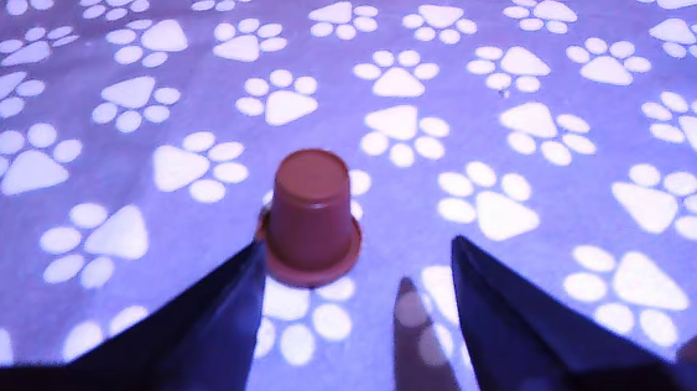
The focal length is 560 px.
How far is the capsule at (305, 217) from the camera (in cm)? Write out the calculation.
Real span ≈ 3.8 cm
Edges: (291, 153), (320, 286)
Span in the image = √((320 − 291)² + (286 − 153)²) = 136 px
Depth = focal length × real span ÷ span in the image = 560 × 3.8 ÷ 136 = 15.6 cm
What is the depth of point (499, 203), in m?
0.180
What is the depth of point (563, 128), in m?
0.207
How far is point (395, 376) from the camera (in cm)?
13.9
